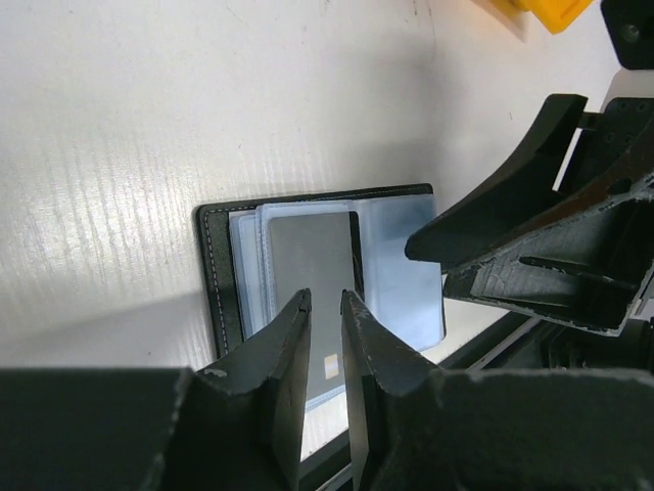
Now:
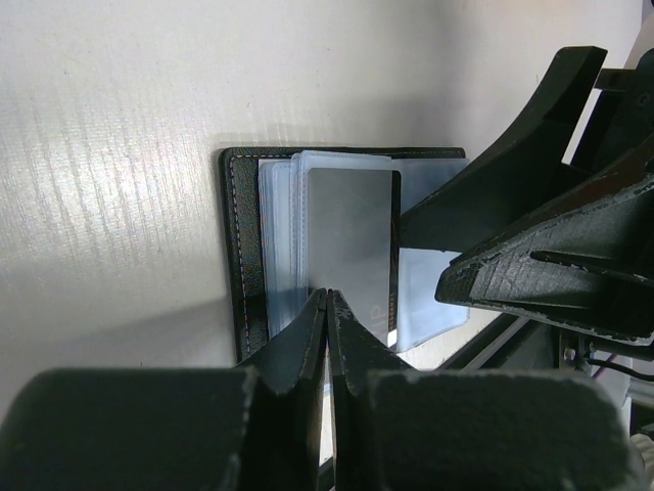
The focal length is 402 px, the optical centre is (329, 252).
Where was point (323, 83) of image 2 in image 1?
[306, 129]
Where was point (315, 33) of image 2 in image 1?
[299, 88]
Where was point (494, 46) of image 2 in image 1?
[470, 95]
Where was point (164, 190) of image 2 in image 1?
[166, 215]
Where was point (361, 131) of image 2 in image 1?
[340, 169]
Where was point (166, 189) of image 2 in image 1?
[168, 214]
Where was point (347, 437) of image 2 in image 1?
on the gripper
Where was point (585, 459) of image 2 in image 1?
on the gripper
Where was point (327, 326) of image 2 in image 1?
on the gripper
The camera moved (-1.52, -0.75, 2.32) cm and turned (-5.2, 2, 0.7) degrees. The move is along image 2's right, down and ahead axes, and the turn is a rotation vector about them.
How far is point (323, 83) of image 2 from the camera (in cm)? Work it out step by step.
Same point in image 1: (306, 129)
Lens distortion: small
With the camera's turn undone = (306, 129) rotated by (5.2, -2, -0.7) degrees = (289, 88)
Parallax in x = 289 - 323 = -34 px
Pixels from centre = 289 - 329 = -40 px
Depth = (focal length * move right - pixels from centre * move ahead) / parallax = (402 * (-1.52) - (-40) * 2.32) / (-34) = (-611.04 - (-92.8)) / (-34) = -518.24 / (-34) = 15.2 cm
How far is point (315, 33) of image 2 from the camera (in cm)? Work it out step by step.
Same point in image 1: (299, 88)
Lens distortion: small
With the camera's turn undone = (299, 88) rotated by (5.2, -2, -0.7) degrees = (281, 44)
Parallax in x = 281 - 315 = -34 px
Pixels from centre = 281 - 329 = -48 px
Depth = (focal length * move right - pixels from centre * move ahead) / parallax = (402 * (-1.52) - (-48) * 2.32) / (-34) = (-611.04 - (-111.36)) / (-34) = -499.68 / (-34) = 14.7 cm
